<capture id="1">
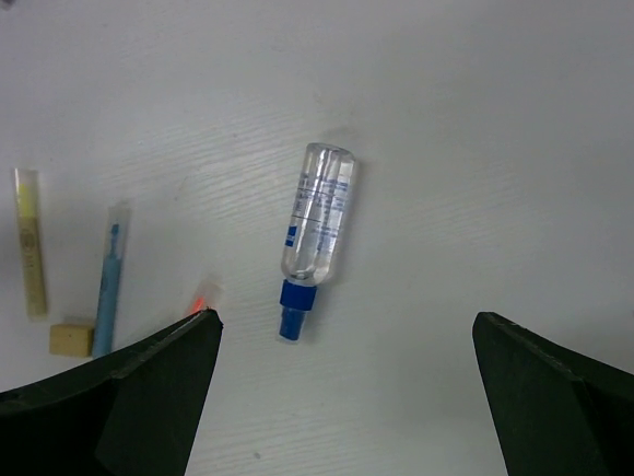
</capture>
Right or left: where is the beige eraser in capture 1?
left
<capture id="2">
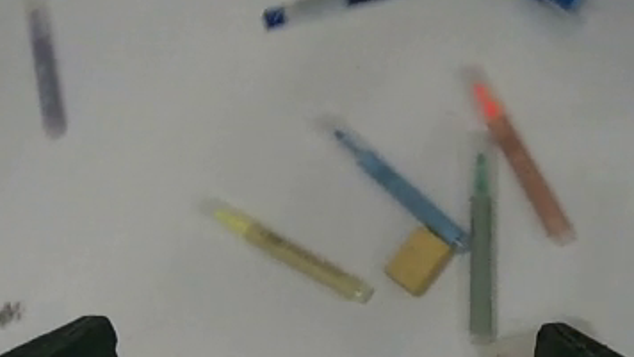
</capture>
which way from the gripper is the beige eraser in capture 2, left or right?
right
